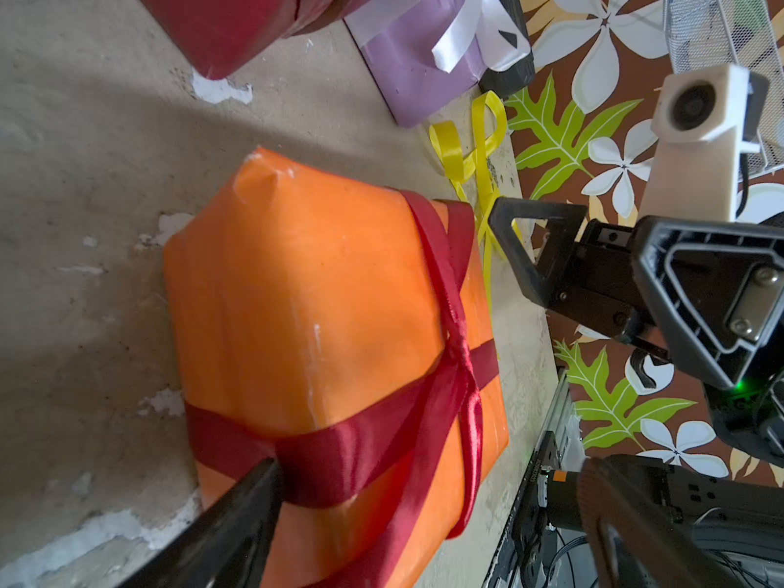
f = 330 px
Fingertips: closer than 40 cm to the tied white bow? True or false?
True.
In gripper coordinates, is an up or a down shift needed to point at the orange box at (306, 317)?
Up.
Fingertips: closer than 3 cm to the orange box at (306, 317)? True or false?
False.
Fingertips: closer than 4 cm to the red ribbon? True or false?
True.
